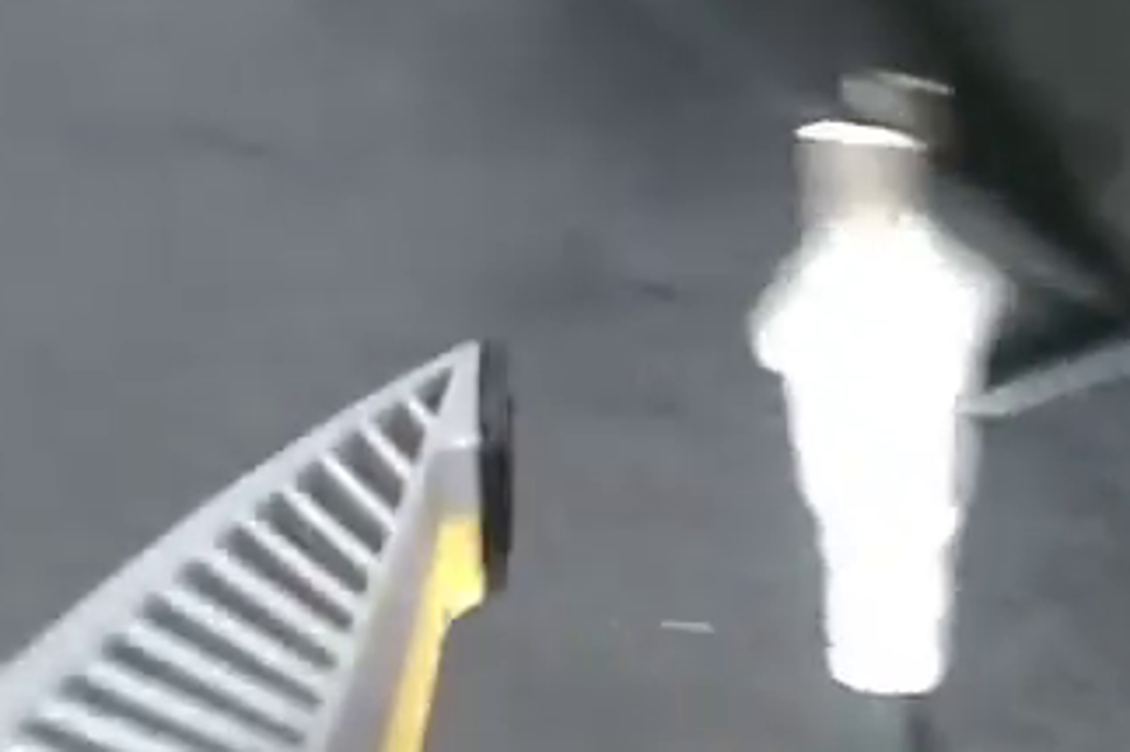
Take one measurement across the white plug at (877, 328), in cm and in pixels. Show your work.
True span ≈ 4.9 cm
Edge pixels: (826, 629), (911, 133)
Apparent span = √((911 - 826)² + (629 - 133)²) = 503 px
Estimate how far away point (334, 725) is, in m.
0.09
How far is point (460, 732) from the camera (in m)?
0.16
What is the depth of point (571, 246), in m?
0.15
